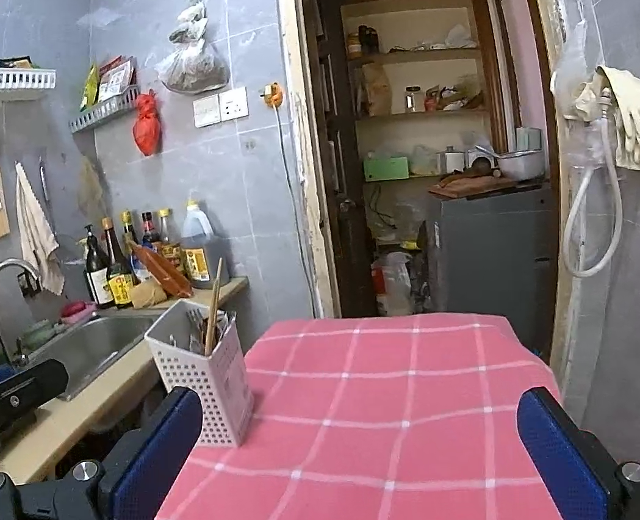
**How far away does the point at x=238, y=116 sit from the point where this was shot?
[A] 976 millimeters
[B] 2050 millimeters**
[A] 976 millimeters

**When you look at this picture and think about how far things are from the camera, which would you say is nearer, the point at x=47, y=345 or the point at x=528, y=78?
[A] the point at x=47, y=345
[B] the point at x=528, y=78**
[A] the point at x=47, y=345

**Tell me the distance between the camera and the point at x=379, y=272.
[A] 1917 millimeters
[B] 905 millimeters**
[A] 1917 millimeters

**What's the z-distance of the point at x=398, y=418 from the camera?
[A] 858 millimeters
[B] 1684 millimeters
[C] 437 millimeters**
[C] 437 millimeters

